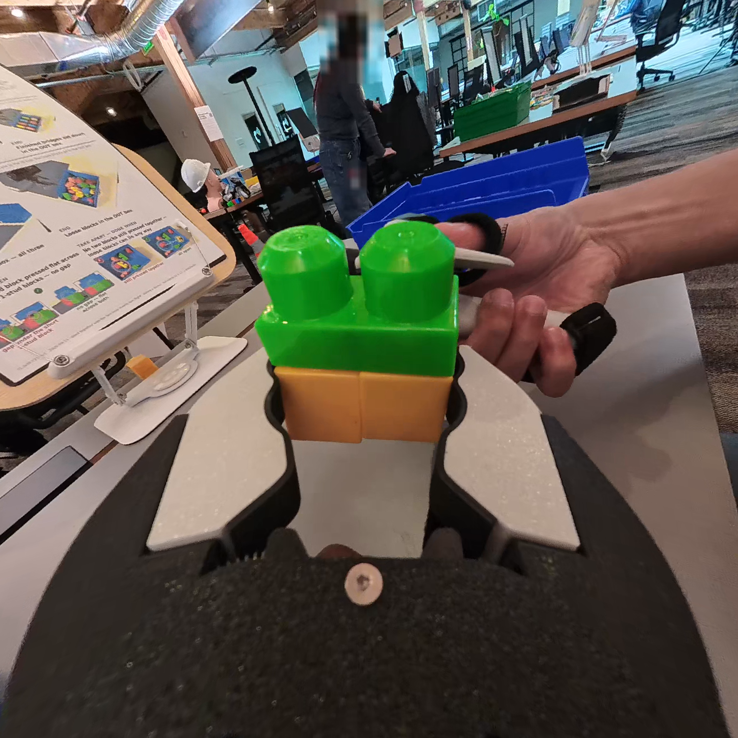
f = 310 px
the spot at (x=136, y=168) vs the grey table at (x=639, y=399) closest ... the grey table at (x=639, y=399)
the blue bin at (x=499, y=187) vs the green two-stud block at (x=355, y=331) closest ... the green two-stud block
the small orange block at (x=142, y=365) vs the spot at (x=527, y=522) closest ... the spot at (x=527, y=522)
